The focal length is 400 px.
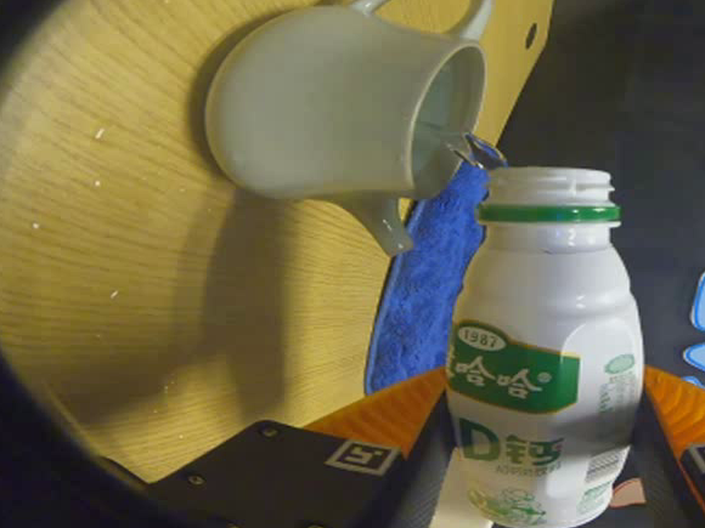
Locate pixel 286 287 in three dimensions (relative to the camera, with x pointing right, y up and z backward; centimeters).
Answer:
(-3.2, -1.2, -18.8)

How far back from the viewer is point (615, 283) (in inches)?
3.08

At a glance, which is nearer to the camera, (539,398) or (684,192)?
(539,398)

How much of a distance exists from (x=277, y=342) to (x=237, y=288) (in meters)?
0.049

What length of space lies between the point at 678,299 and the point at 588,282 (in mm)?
522

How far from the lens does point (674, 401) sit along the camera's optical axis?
0.079 meters

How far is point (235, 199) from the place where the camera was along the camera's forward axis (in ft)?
0.457

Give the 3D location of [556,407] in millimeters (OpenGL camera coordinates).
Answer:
(46, -40, -82)

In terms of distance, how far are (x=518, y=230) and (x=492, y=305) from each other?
0.068 feet

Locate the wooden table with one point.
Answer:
(141, 290)

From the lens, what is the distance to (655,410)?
7.8 centimetres

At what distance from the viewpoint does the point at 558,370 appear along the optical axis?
79 millimetres

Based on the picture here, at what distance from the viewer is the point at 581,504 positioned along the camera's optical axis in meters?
0.090

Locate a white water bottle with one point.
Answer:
[542, 328]

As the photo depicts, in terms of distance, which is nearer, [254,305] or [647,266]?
[254,305]

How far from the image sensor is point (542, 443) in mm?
86

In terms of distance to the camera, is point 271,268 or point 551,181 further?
point 271,268

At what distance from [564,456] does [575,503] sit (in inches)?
1.11

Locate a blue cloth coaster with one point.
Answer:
[427, 290]

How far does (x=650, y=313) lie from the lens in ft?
1.434

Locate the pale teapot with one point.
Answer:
(336,109)
